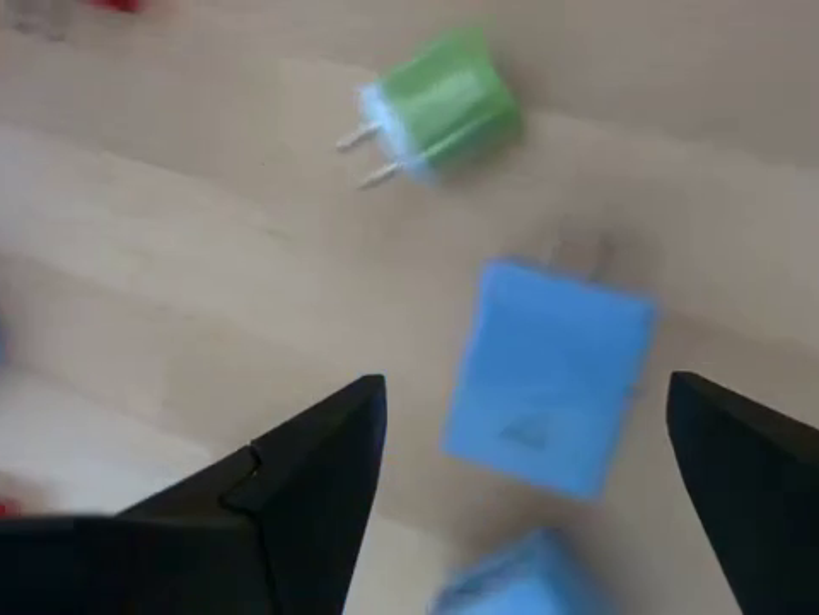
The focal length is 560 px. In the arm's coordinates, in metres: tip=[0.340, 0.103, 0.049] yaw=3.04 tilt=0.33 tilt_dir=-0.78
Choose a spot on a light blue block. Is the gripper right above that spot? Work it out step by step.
Light blue block: at (560, 332)
Going straight down, the gripper lands at: (556, 357)
Gap right in the image ≈ 0.001 m
Gap up in the image ≈ 0.006 m
Image right, in the arm's axes = (cos(yaw), sin(yaw)) = (cos(3.04), sin(3.04)) = (-0.995, 0.101)
Image up, in the arm's axes = (-sin(yaw), cos(yaw)) = (-0.101, -0.995)
Move = gap right · image right + gap up · image up = 0.001 · (-0.995, 0.101) + 0.006 · (-0.101, -0.995) = (-0.002, -0.006) m
Goal = tip + move = (0.340, 0.103) + (-0.002, -0.006) = (0.338, 0.097) m
Distance to move = √((-0.002)² + (-0.006)²) = 0.006 m
Lined up (within 0.02 m)? 0.006 < 0.02, so yes
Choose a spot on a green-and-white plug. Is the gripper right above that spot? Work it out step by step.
Green-and-white plug: at (439, 105)
Going straight down, the gripper lands at: (556, 357)
Gap right in the image ≈ -0.031 m
Gap up in the image ≈ 0.063 m
Image right, in the arm's axes = (cos(yaw), sin(yaw)) = (cos(3.04), sin(3.04)) = (-0.995, 0.101)
Image up, in the arm's axes = (-sin(yaw), cos(yaw)) = (-0.101, -0.995)
Move = gap right · image right + gap up · image up = -0.031 · (-0.995, 0.101) + 0.063 · (-0.101, -0.995) = (0.024, -0.066) m
Goal = tip + move = (0.340, 0.103) + (0.024, -0.066) = (0.364, 0.037) m
Distance to move = √(0.024² + (-0.066)²) = 0.070 m
Lined up (within 0.02 m)? 0.070 ≥ 0.02, so no
